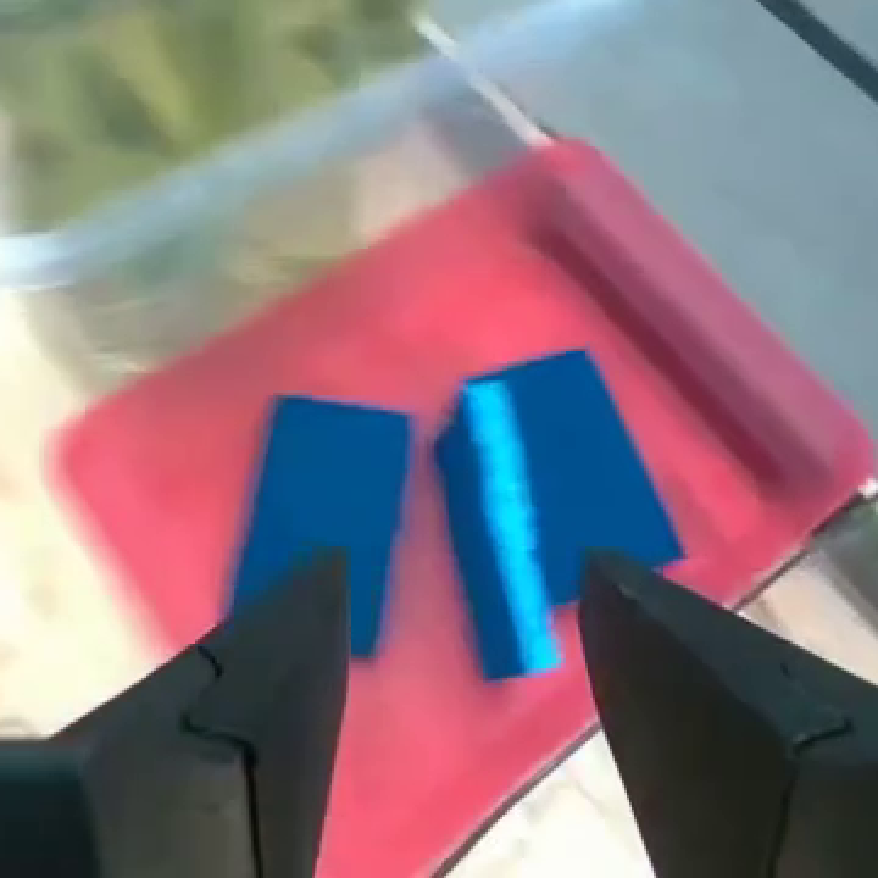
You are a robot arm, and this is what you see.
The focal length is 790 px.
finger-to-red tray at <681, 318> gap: 28.1 centimeters
